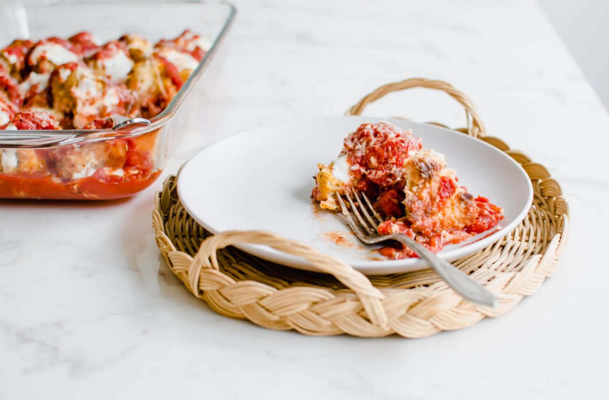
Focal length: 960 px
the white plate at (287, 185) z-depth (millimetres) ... 760
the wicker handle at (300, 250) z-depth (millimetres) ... 567
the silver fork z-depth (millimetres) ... 592
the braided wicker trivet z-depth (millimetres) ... 580
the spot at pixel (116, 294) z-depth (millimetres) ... 661
